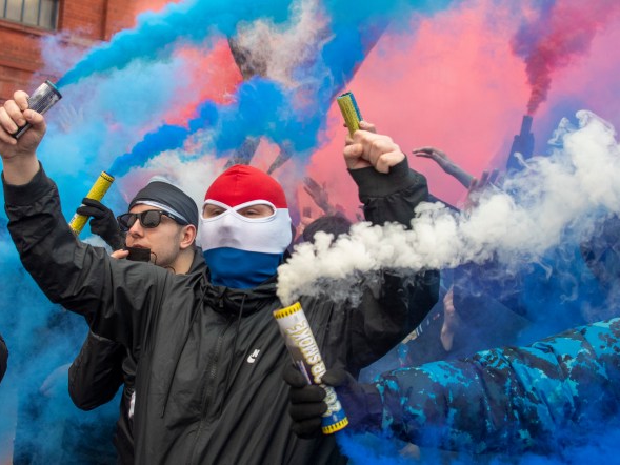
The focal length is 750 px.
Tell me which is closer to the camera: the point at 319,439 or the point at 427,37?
the point at 319,439

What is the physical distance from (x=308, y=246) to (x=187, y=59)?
3.70 m

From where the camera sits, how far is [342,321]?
7.45 ft

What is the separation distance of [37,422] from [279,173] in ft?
7.28

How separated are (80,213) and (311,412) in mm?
2440

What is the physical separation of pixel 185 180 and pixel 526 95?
222 cm

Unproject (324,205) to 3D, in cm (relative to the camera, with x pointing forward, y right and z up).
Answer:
(517, 10, 19)

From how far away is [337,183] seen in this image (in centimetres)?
525

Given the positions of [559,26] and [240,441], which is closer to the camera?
[240,441]

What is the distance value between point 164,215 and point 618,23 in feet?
8.68

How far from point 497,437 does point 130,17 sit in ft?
34.0

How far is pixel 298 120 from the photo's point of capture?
4945 millimetres

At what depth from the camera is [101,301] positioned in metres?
2.39

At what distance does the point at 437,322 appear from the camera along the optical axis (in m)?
3.96

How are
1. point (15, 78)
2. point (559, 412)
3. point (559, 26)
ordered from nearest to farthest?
point (559, 412), point (559, 26), point (15, 78)

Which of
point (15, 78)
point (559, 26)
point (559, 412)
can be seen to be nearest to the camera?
point (559, 412)

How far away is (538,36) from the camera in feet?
14.5

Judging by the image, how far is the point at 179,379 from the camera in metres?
2.28

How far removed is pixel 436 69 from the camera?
4834 mm

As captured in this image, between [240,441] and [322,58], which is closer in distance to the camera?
[240,441]

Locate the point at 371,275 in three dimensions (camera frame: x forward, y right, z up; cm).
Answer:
(209, 17, -12)

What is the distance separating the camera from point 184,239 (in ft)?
12.3

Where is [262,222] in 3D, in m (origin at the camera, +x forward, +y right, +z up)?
(2.49, -0.16, 0.03)
